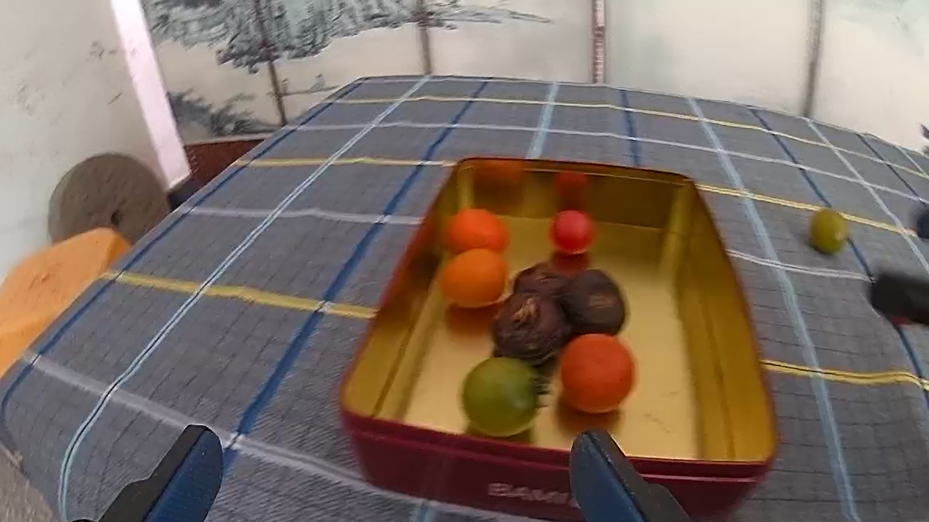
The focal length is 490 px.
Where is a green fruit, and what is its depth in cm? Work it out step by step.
Location: (500, 391)
Opposite edges: (461, 393), (538, 400)
Span in the image = √((538 − 461)² + (400 − 393)²) = 77 px
Physical span ≈ 3.4 cm
Distance from the camera = focal length × physical span / span in the image = 490 × 3.4 / 77 = 21.6 cm
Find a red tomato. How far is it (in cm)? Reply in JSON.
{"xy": [572, 228], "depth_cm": 30.5}
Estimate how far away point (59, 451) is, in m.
0.241
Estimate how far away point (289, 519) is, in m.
0.199
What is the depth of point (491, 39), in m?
1.047
